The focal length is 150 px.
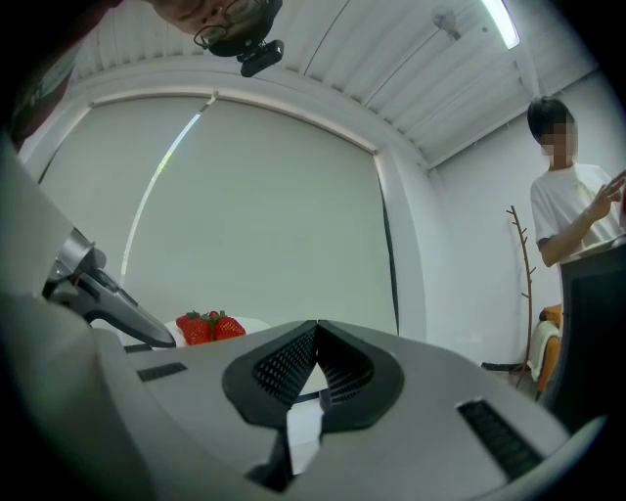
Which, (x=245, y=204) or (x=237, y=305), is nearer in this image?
(x=237, y=305)

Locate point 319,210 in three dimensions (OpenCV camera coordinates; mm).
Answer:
(12, -233, 942)

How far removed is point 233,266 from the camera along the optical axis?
0.637 m

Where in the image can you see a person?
(576, 195)

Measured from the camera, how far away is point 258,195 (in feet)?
2.571

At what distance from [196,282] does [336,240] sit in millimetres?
802

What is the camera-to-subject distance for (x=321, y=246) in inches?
34.60

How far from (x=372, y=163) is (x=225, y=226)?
152.1 cm

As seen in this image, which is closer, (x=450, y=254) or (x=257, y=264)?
(x=257, y=264)

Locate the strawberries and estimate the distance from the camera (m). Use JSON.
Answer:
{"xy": [207, 329], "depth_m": 0.134}

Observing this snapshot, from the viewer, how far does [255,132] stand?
0.885 meters

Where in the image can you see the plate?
[253, 324]

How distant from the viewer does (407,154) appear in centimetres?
153.4

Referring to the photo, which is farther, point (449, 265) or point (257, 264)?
point (449, 265)

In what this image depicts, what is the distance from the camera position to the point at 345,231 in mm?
995

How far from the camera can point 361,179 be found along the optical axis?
1249 mm

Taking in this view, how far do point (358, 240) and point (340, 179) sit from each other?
512 millimetres

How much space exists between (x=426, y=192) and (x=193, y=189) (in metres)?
2.137

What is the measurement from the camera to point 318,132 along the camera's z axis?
1.179m

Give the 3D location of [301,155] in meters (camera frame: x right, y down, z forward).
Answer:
(-0.118, -0.691, 1.009)
